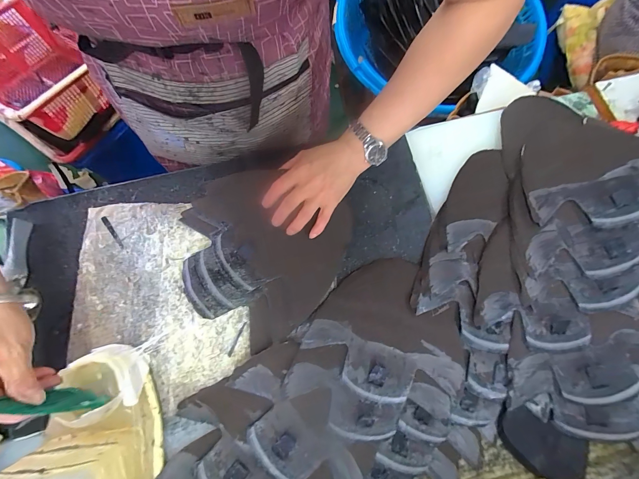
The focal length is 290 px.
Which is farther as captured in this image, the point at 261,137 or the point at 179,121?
the point at 261,137

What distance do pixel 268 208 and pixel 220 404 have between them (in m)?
0.250

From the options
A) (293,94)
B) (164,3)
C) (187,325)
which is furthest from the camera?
(293,94)

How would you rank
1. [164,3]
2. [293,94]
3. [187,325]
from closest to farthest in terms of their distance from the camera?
1. [164,3]
2. [187,325]
3. [293,94]

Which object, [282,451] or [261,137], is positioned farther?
[261,137]

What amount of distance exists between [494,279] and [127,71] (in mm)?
527

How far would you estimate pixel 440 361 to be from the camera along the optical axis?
0.374m

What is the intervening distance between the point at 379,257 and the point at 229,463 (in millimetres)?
314

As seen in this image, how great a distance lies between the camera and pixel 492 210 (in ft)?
1.431

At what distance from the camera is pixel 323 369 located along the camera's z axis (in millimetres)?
363

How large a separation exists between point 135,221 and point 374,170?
355mm

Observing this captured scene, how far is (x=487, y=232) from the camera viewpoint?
16.76 inches

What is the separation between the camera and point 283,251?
0.400 meters

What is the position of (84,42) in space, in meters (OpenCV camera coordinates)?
(-0.266, -0.223, 0.333)

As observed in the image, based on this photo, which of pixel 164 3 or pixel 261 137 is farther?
pixel 261 137

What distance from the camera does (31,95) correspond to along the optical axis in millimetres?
839

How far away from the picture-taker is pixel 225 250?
0.386 meters

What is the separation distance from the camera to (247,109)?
388 millimetres

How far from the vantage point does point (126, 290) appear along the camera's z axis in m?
0.393

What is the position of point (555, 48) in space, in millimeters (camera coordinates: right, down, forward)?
(744, -600, 923)

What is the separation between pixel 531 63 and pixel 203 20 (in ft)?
2.916

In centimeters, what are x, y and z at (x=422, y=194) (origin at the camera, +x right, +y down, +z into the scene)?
(15.5, -6.8, 44.3)

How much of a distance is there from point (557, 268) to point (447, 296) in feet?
0.502
